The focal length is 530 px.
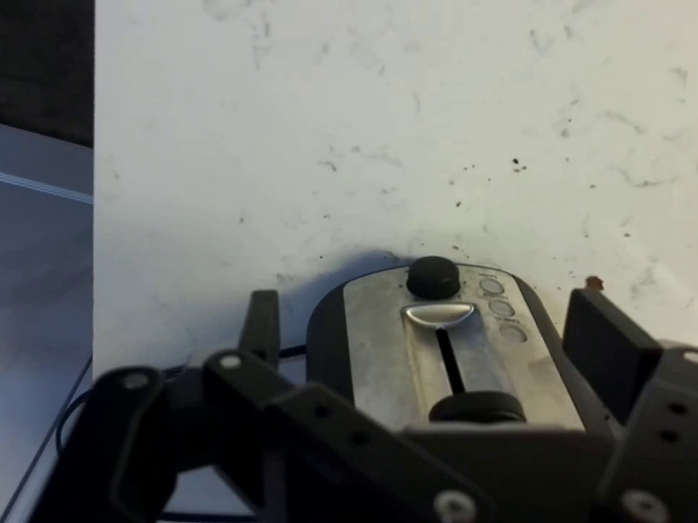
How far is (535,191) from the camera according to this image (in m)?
0.315

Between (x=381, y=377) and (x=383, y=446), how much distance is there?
0.164 meters

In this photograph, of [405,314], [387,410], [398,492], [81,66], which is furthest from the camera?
[81,66]

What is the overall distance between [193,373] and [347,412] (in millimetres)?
43

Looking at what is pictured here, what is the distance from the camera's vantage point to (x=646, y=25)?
0.890 ft

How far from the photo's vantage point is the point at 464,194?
0.315m

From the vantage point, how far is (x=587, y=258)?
1.116 ft

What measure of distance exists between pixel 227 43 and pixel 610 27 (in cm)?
19.1

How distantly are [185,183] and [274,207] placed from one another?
5.3 cm

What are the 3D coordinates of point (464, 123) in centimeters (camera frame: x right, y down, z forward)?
(6.3, -7.5, 29.3)

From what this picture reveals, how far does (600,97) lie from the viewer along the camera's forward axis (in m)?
0.289

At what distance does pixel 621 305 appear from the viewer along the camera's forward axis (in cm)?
36.1

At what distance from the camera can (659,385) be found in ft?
0.334

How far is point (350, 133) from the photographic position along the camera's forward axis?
0.293m

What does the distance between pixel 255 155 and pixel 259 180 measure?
0.015m

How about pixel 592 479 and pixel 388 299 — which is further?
pixel 388 299

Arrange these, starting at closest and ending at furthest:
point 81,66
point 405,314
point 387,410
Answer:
point 387,410 < point 405,314 < point 81,66

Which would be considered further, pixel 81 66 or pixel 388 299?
pixel 81 66

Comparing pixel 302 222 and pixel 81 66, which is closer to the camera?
pixel 302 222

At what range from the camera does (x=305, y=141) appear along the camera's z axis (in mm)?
295

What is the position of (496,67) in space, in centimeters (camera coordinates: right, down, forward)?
(7.6, -10.0, 27.9)

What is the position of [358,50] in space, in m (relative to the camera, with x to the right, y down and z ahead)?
(0.005, -0.107, 0.272)

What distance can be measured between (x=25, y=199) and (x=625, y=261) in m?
1.018
